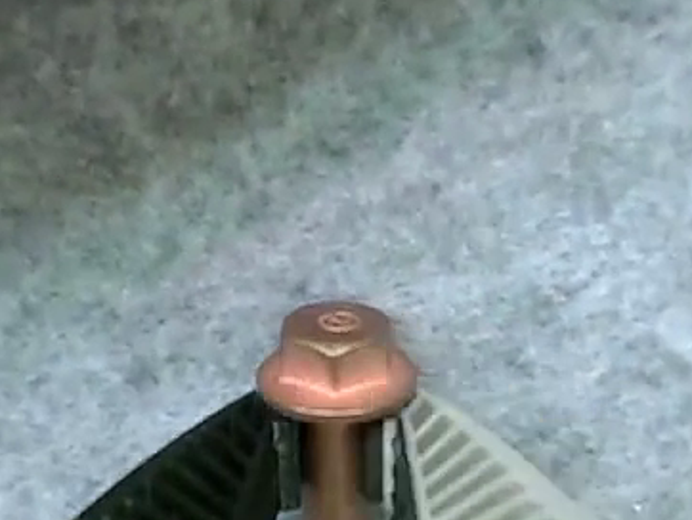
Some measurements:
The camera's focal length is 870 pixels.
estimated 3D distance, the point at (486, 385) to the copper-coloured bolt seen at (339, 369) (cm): 2.1
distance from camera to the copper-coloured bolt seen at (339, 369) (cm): 10.5
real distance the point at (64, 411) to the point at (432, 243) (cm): 5.4
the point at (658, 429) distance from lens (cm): 11.3
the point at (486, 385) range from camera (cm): 11.2
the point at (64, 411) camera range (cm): 11.7
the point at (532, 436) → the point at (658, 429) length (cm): 1.6
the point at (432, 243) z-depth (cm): 10.7
